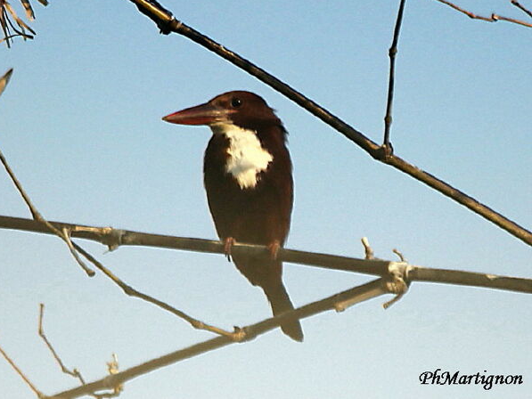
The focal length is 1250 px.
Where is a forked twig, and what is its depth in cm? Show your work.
Location: (159, 303)
Edge pixels: (74, 246), (238, 340)
Apparent span = sqrt((238 - 74)^2 + (340 - 246)^2) = 189 px
True span: about 16.6 cm
Depth = focal length * true span / apparent span = 1250 * 16.6 / 189 = 109.8 cm
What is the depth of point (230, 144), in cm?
163.2
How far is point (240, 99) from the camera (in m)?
1.605
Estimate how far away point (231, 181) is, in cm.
168.1
